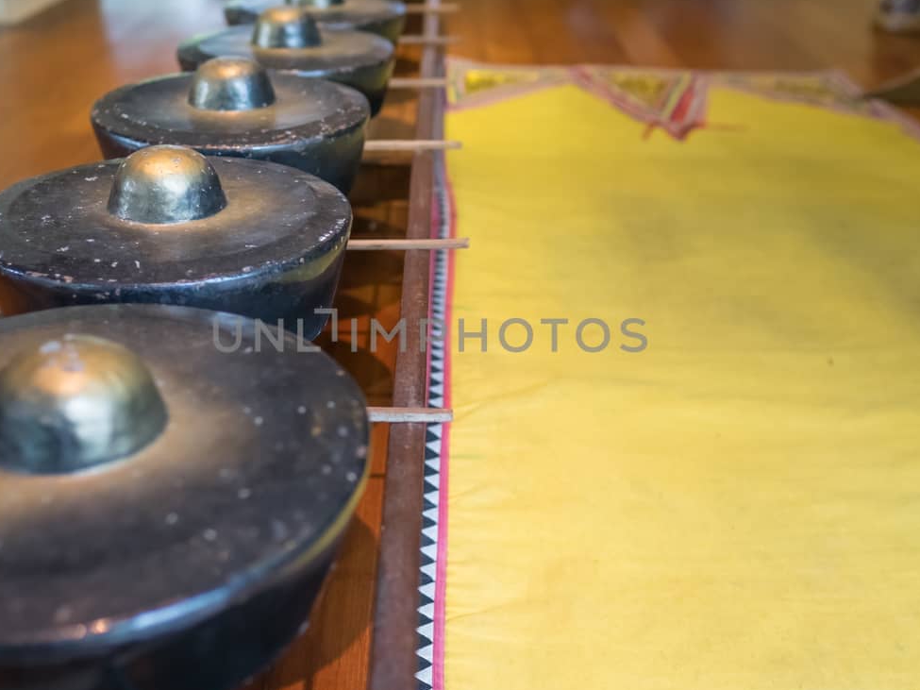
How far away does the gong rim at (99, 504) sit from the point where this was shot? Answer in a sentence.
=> Relative to the camera, the gong rim at (99, 504) sits at a depth of 63.4 centimeters.
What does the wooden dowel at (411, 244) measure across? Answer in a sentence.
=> The physical width of the wooden dowel at (411, 244) comes out to 0.8 centimeters.
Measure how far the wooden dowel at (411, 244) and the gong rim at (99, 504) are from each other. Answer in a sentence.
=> The distance from the wooden dowel at (411, 244) to the gong rim at (99, 504) is 46.1 centimeters.
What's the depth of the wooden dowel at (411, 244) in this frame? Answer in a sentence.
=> Seen from the camera, the wooden dowel at (411, 244) lies at a depth of 104.9 centimeters.
